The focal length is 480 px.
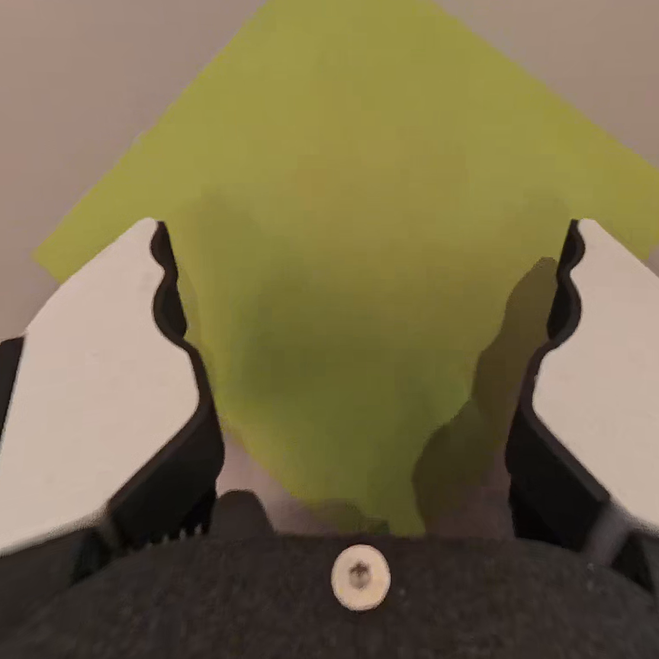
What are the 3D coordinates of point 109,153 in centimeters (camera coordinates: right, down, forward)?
(-7.3, -6.0, 15.8)

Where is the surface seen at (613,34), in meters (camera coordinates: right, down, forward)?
(0.098, -0.102, 0.142)

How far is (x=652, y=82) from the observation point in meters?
0.142

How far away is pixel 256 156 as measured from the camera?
0.154 metres

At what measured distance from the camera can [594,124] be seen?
0.144 m

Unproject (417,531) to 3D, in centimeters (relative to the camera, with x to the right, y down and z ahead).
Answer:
(2.7, 5.8, 15.4)

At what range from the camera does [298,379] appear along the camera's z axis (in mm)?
155

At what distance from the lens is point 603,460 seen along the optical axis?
6.5 centimetres

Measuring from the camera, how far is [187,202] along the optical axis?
157 mm

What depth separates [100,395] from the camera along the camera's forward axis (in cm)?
7.9

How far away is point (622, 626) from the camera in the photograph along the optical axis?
4.9 centimetres

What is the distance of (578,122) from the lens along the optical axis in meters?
0.145
